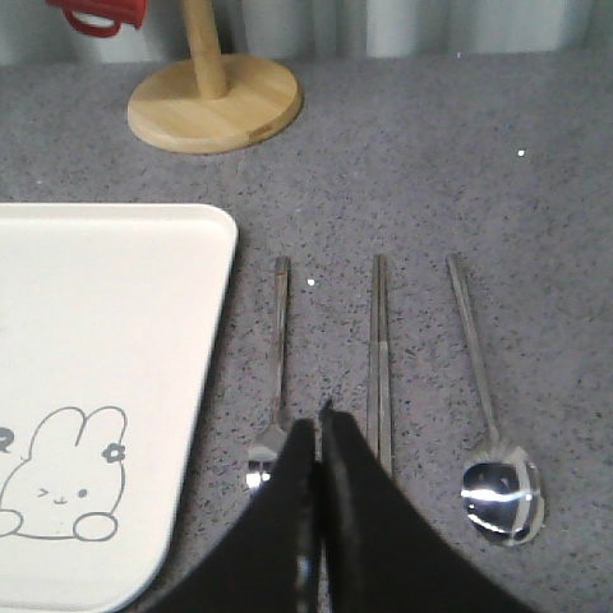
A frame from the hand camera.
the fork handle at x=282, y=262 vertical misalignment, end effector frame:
Down: 5.4 centimeters.
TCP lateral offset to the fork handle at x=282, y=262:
Left: 2.4 centimeters.
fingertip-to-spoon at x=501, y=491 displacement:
Right: 8.4 centimeters, down: 11.8 centimeters and forward: 14.5 centimeters.
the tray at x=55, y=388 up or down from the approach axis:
Down.
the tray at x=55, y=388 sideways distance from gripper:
Left: 14.6 centimeters.
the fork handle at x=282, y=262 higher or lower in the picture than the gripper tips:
Higher.
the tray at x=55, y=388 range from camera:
35.0 centimeters.
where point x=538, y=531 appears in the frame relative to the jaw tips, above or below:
Below.
